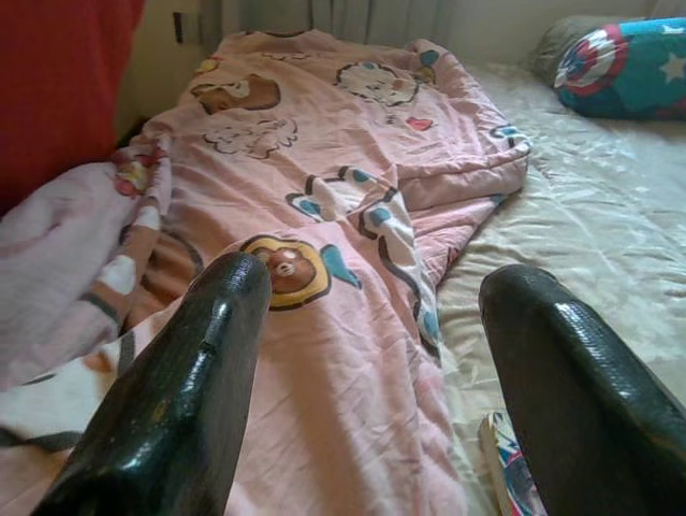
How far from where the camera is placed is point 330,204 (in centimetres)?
55.3

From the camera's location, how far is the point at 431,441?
313 mm

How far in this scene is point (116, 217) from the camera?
0.44 m

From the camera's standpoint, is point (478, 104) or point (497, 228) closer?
point (497, 228)

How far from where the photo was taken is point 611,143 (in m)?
0.92

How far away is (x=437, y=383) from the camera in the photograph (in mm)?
361

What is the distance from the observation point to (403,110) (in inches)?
34.05

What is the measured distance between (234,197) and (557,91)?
3.156 feet

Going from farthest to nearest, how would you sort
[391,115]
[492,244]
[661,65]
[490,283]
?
[661,65]
[391,115]
[492,244]
[490,283]

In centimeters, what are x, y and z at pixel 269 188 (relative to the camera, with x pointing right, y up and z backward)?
(-9.5, 8.8, -56.2)

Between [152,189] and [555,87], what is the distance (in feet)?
3.39

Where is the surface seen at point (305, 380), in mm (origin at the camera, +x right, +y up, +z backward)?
(-26, -84, -295)

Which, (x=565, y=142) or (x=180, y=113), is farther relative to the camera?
(x=565, y=142)

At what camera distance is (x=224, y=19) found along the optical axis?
3.915 ft

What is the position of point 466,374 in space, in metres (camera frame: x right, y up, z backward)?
(0.114, -0.109, -0.400)

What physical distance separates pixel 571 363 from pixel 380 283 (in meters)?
0.33

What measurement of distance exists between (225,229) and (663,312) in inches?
20.57

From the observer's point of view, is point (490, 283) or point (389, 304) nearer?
point (490, 283)

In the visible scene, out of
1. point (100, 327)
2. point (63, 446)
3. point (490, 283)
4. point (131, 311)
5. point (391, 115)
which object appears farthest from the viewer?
point (391, 115)

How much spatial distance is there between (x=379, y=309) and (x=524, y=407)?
0.916 feet

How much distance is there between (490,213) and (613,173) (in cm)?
36.9

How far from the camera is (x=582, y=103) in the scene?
103.7 centimetres

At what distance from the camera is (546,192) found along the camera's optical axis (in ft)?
2.35
